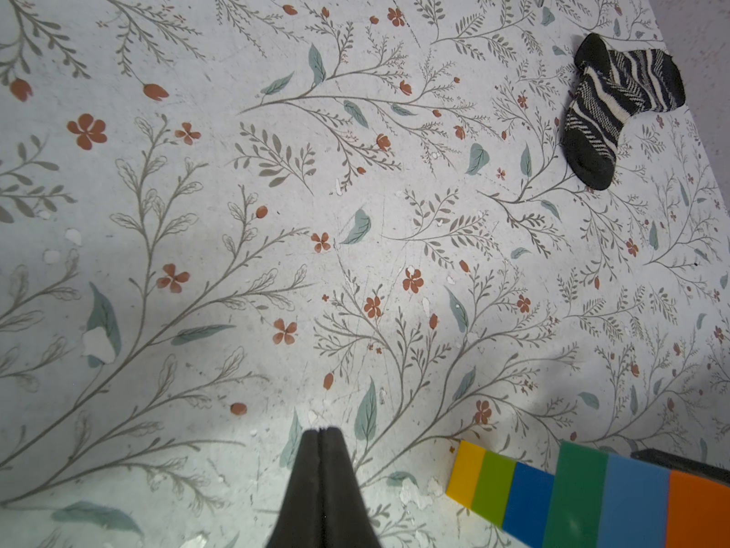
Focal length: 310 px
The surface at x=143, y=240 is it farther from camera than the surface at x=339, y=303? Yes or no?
no
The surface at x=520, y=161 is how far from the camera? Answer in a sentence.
It's 281 mm away.
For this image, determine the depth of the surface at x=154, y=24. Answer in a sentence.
The camera is 157 mm from the surface at x=154, y=24.
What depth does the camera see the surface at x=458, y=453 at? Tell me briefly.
200 mm from the camera.
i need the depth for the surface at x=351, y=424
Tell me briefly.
Maybe 171 mm.
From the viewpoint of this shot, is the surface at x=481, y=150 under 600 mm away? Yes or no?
yes
